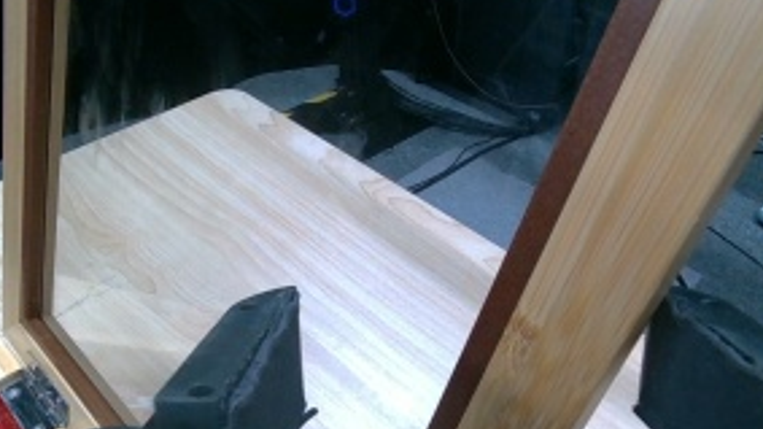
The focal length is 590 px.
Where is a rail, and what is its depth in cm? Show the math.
Location: (554, 295)
Endpoints: (519, 229), (652, 311)
Size in pixels = sqrt((652 - 519)**2 + (311 - 229)**2) = 156 px
True size ~ 2.4 cm
Depth = focal length * true size / size in pixels = 590 * 2.4 / 156 = 9.1 cm
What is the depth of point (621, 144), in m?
0.08
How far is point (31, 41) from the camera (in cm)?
19.0
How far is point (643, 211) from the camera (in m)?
0.08
